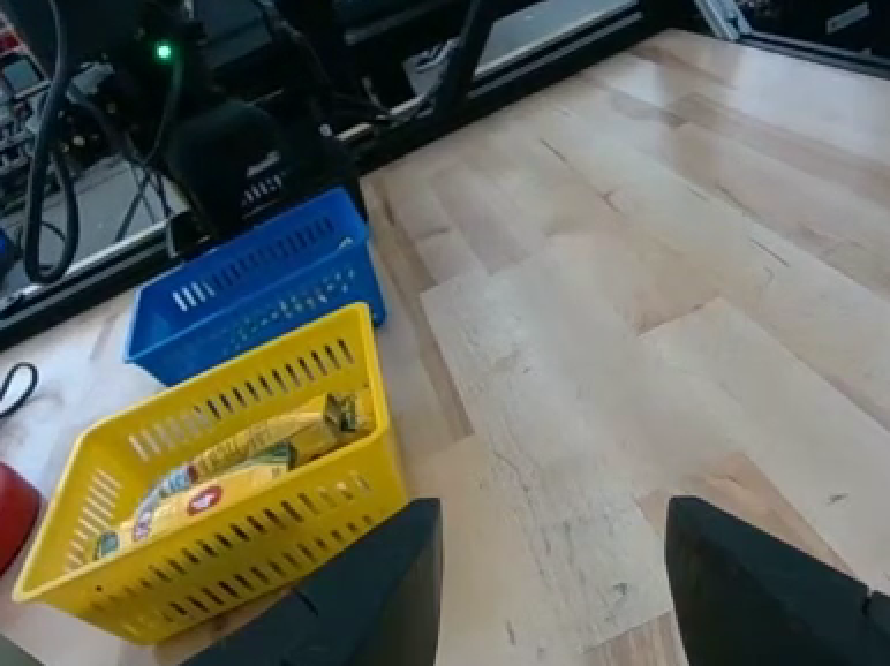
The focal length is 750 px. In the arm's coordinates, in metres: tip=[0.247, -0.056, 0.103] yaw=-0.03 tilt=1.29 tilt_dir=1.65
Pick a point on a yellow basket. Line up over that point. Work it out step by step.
Yellow basket: at (245, 549)
Spot straight below the gripper: below the image
Gap right in the image: about -0.148 m
Gap up in the image: about 0.116 m
Image right, in the arm's axes = (cos(yaw), sin(yaw)) = (cos(-0.03), sin(-0.03)) = (1.000, -0.030)
Image up, in the arm's axes = (-sin(yaw), cos(yaw)) = (0.030, 1.000)
Move = gap right * image right + gap up * image up = -0.148 * (1.000, -0.030) + 0.116 * (0.030, 1.000) = (-0.145, 0.120) m
Goal = tip + move = (0.247, -0.056) + (-0.145, 0.120) = (0.102, 0.064) m
Length of the move = sqrt((-0.145)^2 + 0.120^2) = 0.188 m
Already lined up (within 0.02 m)? 0.188 >= 0.02, so no
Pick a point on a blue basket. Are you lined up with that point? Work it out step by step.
Blue basket: at (215, 326)
Spot straight below the gripper: below the image
Gap right in the image: about -0.200 m
Gap up in the image: about 0.274 m
Image right, in the arm's axes = (cos(yaw), sin(yaw)) = (cos(-0.03), sin(-0.03)) = (1.000, -0.030)
Image up, in the arm's axes = (-sin(yaw), cos(yaw)) = (0.030, 1.000)
Move = gap right * image right + gap up * image up = -0.200 * (1.000, -0.030) + 0.274 * (0.030, 1.000) = (-0.192, 0.280) m
Goal = tip + move = (0.247, -0.056) + (-0.192, 0.280) = (0.055, 0.224) m
Length of the move = sqrt((-0.192)^2 + 0.280^2) = 0.340 m
Lined up (within 0.02 m)? 0.340 >= 0.02, so no
